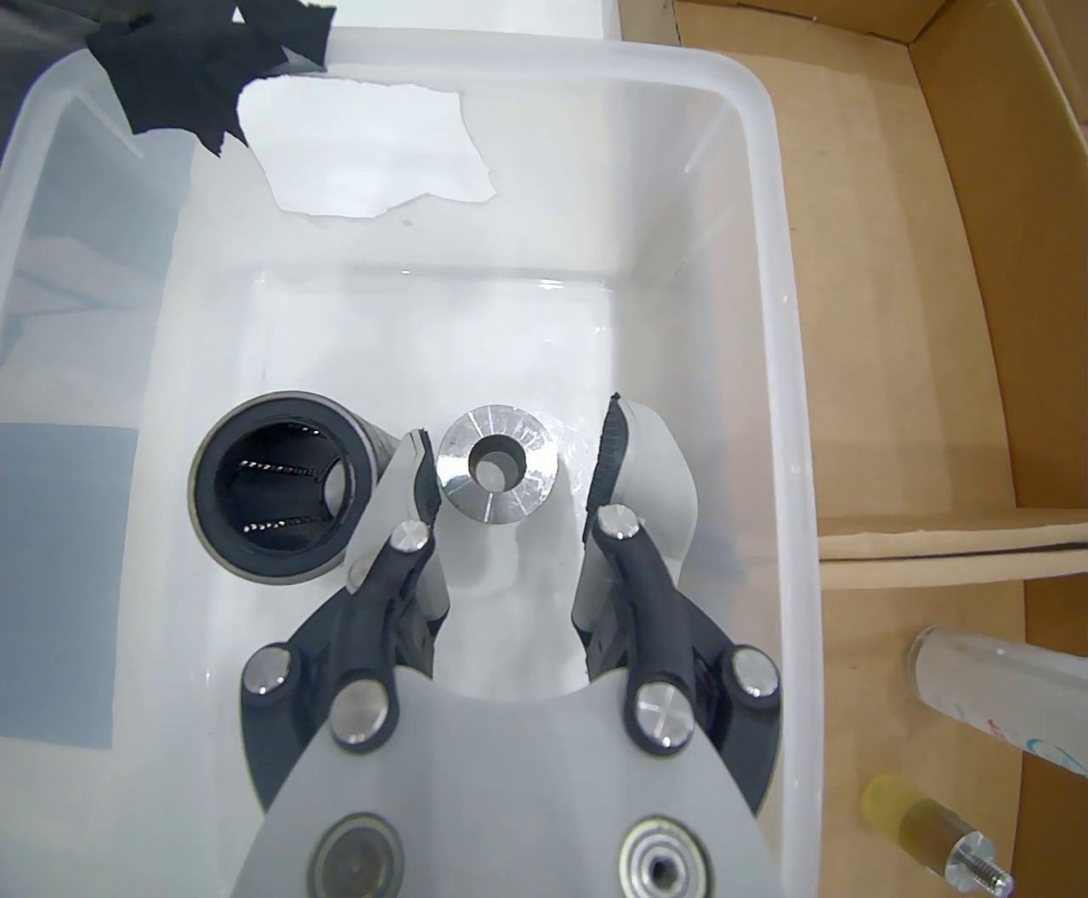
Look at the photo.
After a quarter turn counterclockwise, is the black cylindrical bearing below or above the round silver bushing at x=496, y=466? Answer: below
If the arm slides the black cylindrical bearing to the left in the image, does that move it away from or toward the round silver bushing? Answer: away from
